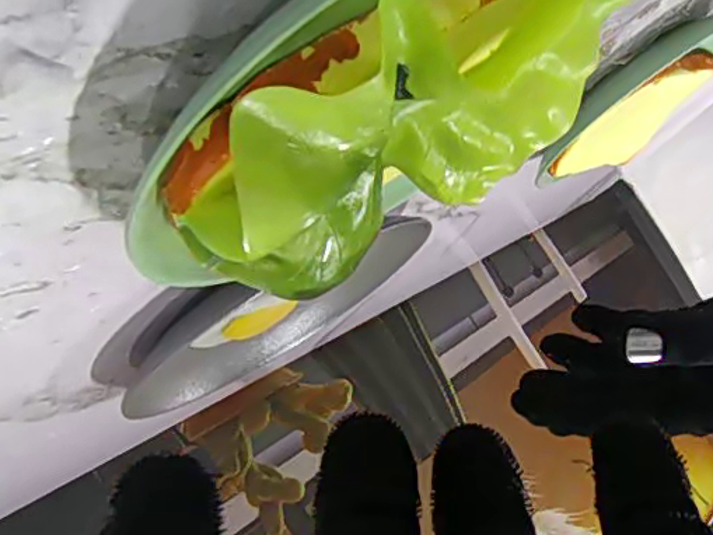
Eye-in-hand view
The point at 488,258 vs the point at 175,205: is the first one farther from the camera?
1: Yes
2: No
1
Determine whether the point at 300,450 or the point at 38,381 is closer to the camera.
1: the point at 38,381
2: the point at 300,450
1
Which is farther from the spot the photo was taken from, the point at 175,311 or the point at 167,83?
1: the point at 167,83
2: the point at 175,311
2
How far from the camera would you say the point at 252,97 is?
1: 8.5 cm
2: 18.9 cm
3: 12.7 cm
2
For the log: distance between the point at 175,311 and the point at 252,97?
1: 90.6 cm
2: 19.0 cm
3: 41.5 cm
2
